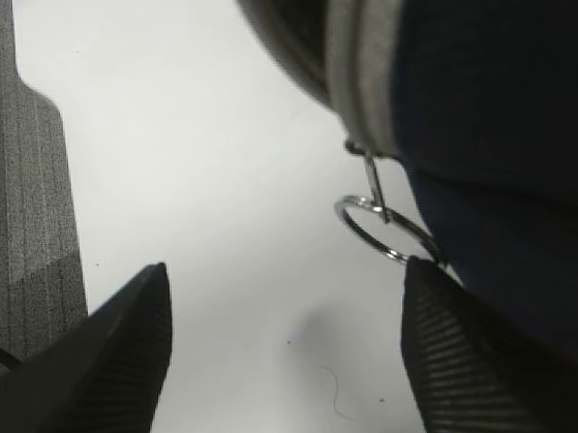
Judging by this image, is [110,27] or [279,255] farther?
[110,27]

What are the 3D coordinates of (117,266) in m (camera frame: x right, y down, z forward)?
(-0.074, 0.021, 0.221)

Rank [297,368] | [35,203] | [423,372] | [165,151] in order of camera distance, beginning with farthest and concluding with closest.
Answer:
[35,203], [165,151], [297,368], [423,372]

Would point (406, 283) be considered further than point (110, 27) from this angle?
No

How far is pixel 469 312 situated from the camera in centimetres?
9.3

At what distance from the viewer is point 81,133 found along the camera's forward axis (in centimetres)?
26.8

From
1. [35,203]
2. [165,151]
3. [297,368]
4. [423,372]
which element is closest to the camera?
[423,372]

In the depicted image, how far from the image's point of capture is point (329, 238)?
0.642ft

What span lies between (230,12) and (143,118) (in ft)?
0.251

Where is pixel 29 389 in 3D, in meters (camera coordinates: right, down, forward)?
(-0.036, 0.024, 0.072)

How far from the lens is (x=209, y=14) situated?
0.919ft

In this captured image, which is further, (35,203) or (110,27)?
(35,203)

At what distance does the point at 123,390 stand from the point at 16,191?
5.038ft

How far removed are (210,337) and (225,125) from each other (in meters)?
0.099

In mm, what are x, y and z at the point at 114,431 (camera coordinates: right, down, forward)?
(-29, 36, 87)

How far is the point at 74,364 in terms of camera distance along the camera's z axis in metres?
0.079

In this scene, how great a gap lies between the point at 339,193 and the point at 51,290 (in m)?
1.208

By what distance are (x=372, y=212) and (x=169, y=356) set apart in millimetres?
102

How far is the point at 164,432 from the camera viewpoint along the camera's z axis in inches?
7.22

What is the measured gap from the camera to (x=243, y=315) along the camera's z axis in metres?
0.193

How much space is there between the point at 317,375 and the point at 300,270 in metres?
0.038

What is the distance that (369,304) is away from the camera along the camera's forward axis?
18.0 centimetres

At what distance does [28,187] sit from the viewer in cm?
142.9
